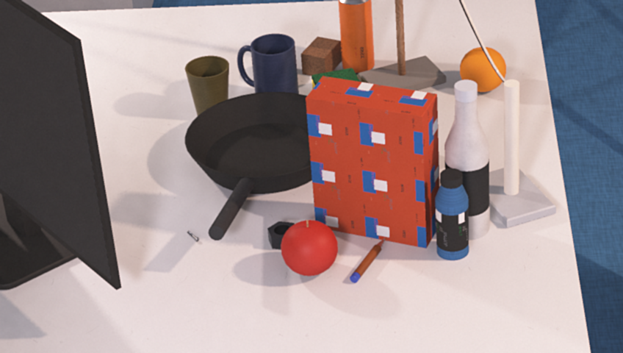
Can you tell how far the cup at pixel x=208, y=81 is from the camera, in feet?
8.3 ft
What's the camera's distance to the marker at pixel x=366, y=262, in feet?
7.3 ft
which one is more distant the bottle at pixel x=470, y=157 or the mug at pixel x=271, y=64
the mug
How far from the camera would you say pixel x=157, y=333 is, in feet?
7.0 ft
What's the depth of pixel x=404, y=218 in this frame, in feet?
7.4 ft
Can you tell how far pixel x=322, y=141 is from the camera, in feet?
7.3 ft
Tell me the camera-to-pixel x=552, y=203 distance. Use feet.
7.6 ft
